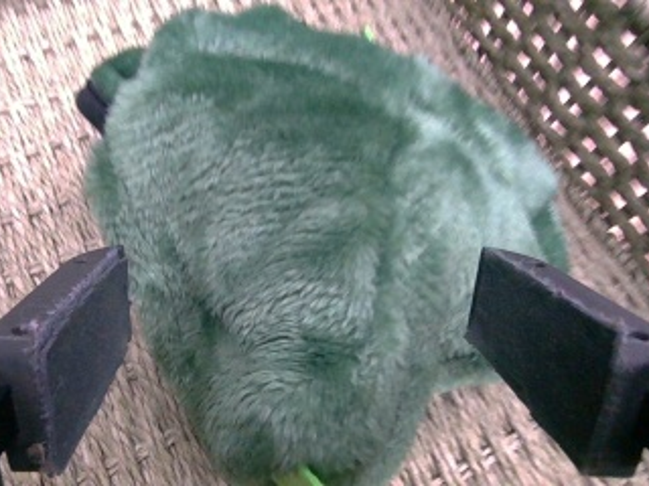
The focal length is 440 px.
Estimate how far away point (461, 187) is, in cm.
11.3
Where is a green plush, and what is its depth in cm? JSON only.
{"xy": [319, 254], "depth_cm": 10.1}
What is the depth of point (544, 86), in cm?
18.3
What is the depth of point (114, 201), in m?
0.12
